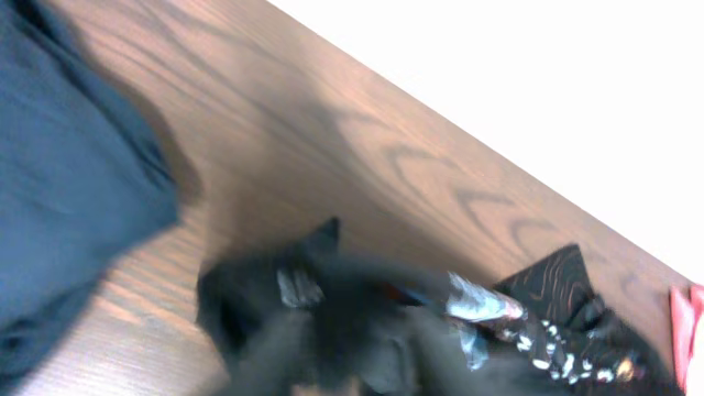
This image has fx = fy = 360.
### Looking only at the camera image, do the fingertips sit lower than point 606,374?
no

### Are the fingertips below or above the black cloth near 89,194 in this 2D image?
below

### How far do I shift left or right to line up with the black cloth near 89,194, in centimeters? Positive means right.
-15.8

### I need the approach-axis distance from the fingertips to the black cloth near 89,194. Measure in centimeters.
12.0

